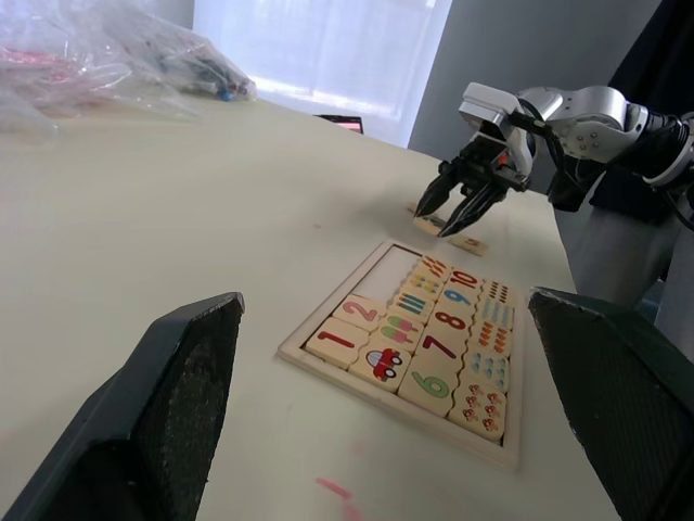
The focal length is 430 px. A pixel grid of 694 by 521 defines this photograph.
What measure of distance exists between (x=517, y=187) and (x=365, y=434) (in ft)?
0.986

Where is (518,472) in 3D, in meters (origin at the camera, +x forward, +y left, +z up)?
(0.197, -0.080, -0.100)

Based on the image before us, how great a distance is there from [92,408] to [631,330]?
8.5 cm

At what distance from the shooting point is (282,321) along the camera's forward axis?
0.250 meters

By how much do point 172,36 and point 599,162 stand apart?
2.238ft

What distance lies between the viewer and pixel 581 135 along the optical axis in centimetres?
42.6

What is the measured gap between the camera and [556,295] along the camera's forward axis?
9.3cm

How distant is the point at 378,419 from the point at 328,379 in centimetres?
3.2

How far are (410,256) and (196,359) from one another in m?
0.313

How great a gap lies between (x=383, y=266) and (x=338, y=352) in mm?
123

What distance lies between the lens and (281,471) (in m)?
0.166

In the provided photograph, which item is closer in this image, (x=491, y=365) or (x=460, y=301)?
(x=491, y=365)

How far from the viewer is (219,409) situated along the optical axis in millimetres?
86

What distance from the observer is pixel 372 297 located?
0.297m

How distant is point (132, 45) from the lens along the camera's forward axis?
2.011 ft

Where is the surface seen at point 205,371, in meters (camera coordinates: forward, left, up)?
(0.078, 0.026, -0.021)

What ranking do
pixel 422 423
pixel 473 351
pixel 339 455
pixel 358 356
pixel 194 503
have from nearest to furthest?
pixel 194 503
pixel 339 455
pixel 422 423
pixel 358 356
pixel 473 351

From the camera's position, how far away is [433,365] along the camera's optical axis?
244 mm

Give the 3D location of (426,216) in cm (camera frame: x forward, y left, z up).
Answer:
(47.3, -8.7, 4.6)

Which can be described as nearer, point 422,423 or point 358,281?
point 422,423

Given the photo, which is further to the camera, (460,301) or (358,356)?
(460,301)

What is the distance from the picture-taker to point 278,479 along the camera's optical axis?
163 millimetres

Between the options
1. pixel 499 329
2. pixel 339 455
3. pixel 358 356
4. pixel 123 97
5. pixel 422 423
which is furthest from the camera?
pixel 123 97
